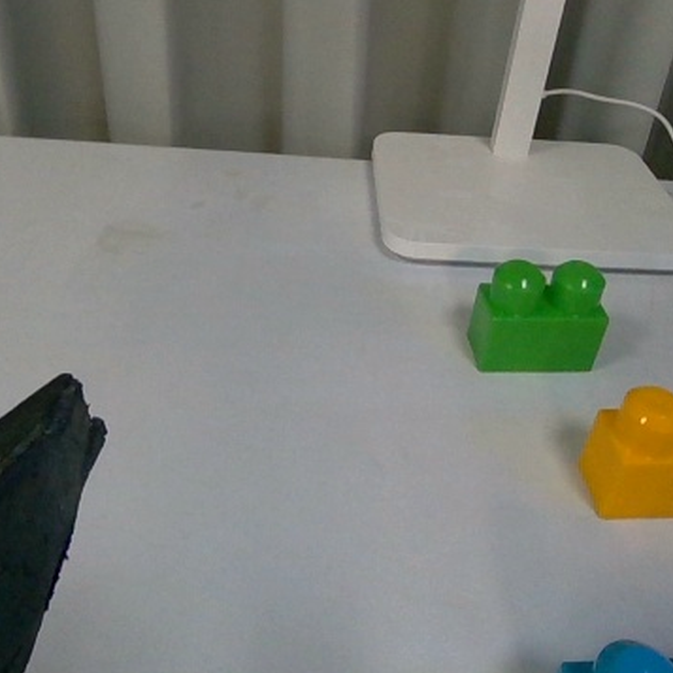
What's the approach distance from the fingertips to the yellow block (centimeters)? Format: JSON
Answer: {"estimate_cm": 15}
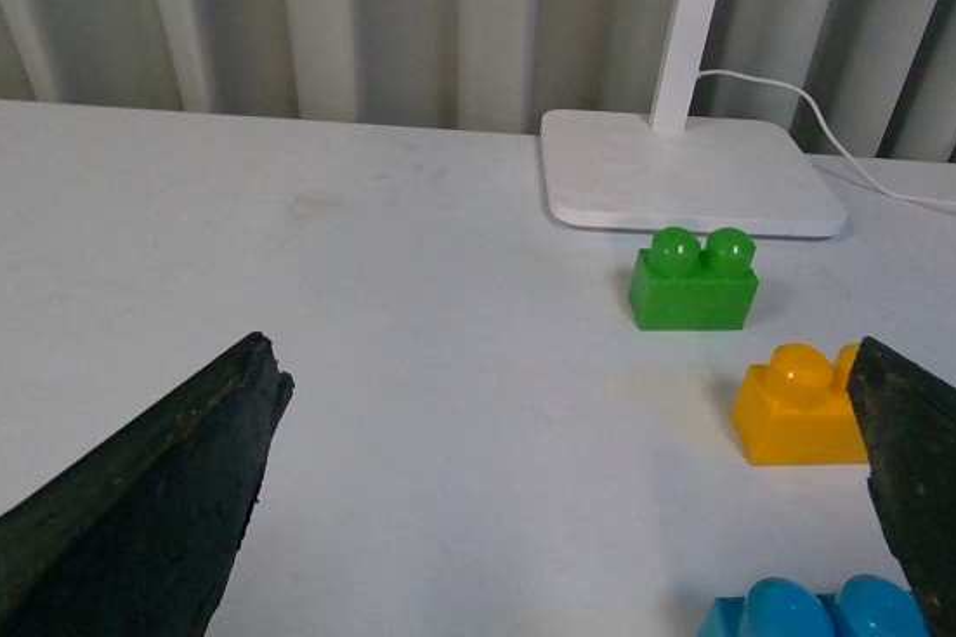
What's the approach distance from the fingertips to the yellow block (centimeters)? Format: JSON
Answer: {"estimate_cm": 15}
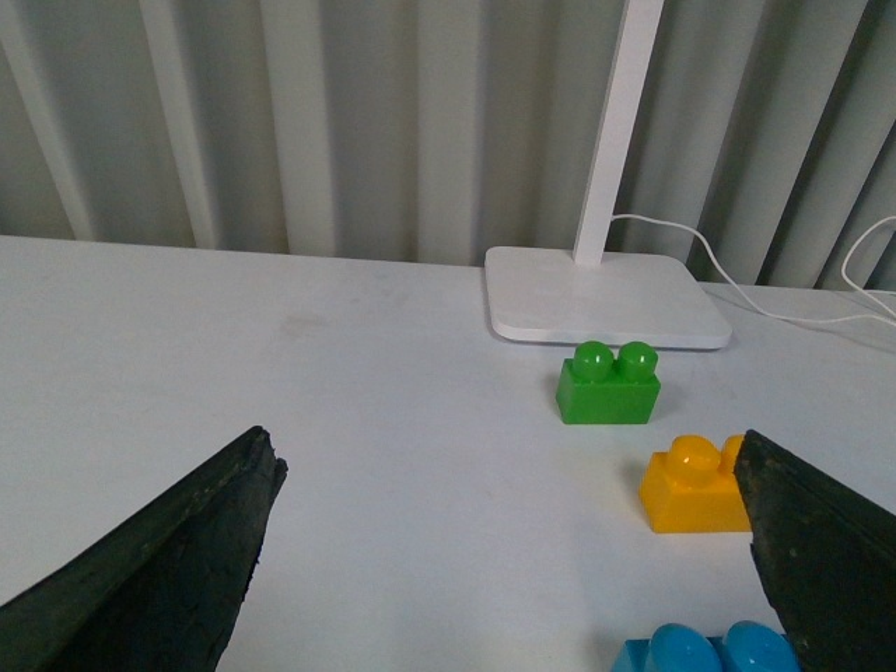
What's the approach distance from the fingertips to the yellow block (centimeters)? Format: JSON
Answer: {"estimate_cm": 15}
